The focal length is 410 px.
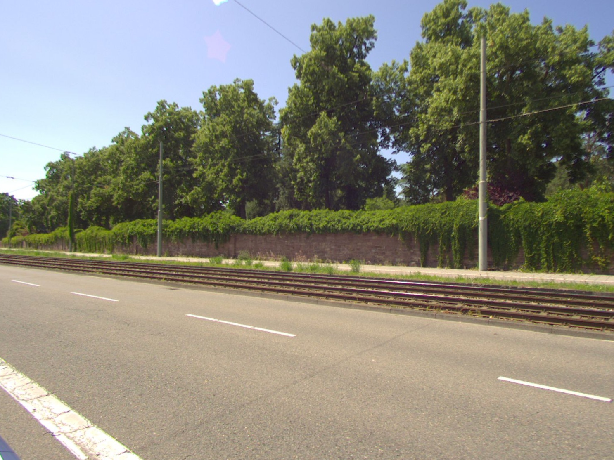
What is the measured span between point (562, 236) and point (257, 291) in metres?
12.8

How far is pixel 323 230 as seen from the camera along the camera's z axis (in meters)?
24.8

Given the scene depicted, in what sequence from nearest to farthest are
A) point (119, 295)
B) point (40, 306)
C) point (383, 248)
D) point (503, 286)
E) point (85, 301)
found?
point (40, 306)
point (85, 301)
point (119, 295)
point (503, 286)
point (383, 248)

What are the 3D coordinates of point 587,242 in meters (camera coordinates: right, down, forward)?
(11.29, 0.49, 16.42)

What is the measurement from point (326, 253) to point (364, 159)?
634 centimetres

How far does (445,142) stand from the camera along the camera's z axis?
25185 mm

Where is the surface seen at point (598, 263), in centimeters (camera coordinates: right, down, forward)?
(1166, 129, 1631)

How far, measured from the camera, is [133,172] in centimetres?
4270

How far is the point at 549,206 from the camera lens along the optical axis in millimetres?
17428

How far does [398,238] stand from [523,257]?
20.2ft

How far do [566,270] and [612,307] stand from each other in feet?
26.2

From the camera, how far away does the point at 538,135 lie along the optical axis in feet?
62.5

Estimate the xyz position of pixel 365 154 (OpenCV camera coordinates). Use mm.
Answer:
(3722, -4668, 26309)

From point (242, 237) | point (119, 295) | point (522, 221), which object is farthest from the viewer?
point (242, 237)

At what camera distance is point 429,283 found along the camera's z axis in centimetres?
1510

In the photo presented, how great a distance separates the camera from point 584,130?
20.0 meters

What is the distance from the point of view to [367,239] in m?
23.4

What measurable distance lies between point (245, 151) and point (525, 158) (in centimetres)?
2246

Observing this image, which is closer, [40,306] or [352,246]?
[40,306]

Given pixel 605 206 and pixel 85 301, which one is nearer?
pixel 85 301

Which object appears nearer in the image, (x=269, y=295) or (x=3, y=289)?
(x=269, y=295)

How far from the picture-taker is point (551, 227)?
56.2 ft

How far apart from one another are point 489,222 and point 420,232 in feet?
10.9
